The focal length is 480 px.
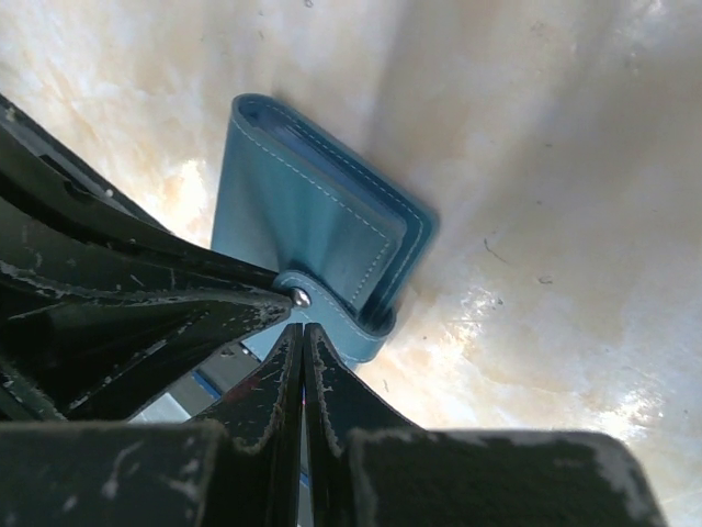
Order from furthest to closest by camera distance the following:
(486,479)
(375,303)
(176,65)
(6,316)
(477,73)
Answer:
1. (176,65)
2. (375,303)
3. (477,73)
4. (6,316)
5. (486,479)

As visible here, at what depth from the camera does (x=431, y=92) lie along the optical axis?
4.99 inches

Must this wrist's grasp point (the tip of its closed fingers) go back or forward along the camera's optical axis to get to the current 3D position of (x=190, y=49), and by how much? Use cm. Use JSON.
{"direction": "forward", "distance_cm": 2.7}

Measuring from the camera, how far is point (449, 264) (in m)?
0.15

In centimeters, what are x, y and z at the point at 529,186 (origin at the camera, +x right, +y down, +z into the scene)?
(4.5, -1.9, 12.3)

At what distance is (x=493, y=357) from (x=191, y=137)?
0.488ft

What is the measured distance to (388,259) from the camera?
0.14 metres

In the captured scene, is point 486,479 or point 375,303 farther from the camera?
point 375,303

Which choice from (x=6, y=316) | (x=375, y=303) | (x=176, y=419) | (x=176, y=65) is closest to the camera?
(x=6, y=316)

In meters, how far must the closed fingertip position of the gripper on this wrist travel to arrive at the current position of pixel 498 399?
0.07

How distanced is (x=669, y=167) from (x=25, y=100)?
0.35m

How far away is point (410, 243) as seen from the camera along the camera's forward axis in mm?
146

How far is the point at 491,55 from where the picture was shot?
4.49 inches

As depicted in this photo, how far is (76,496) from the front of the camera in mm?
29

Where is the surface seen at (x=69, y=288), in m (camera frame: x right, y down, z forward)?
(-0.060, 0.005, 0.097)

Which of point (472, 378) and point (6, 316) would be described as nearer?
point (6, 316)

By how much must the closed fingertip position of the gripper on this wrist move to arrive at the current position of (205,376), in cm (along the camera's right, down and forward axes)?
(-7.9, 5.1, 15.0)

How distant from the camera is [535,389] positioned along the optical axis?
0.15 meters

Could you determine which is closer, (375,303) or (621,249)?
(621,249)

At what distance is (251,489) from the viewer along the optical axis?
4.5cm

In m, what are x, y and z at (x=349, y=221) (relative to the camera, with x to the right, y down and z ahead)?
(-0.001, -0.013, 0.144)

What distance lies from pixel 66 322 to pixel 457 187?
0.364ft

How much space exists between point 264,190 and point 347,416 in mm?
98

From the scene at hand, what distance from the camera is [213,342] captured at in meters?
0.16

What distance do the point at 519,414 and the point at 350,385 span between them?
8.8 cm

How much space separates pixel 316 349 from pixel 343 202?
4.7 centimetres

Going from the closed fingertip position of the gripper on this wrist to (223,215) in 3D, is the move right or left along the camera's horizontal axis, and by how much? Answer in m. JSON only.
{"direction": "left", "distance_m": 0.034}
